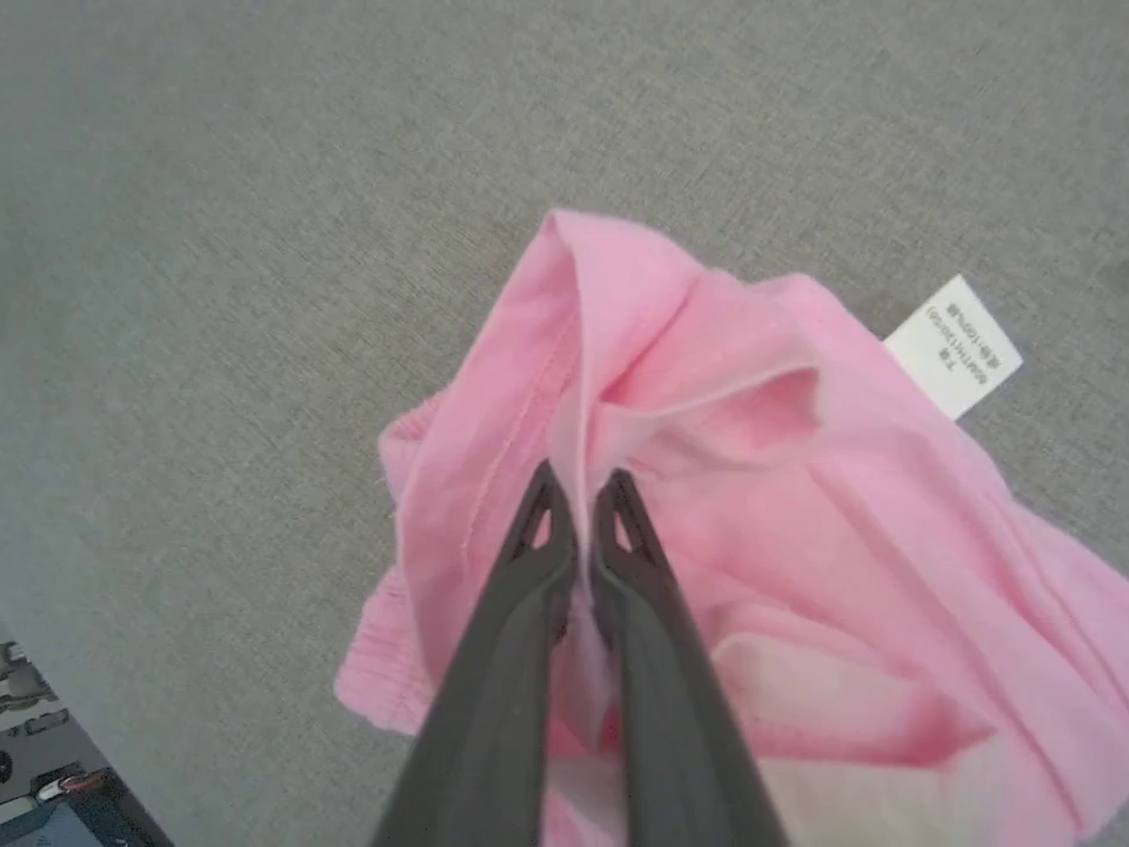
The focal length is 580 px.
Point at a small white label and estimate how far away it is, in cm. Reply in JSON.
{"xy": [954, 345], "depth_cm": 15.0}
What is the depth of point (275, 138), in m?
0.209
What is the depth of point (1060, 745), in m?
0.118
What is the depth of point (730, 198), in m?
0.170
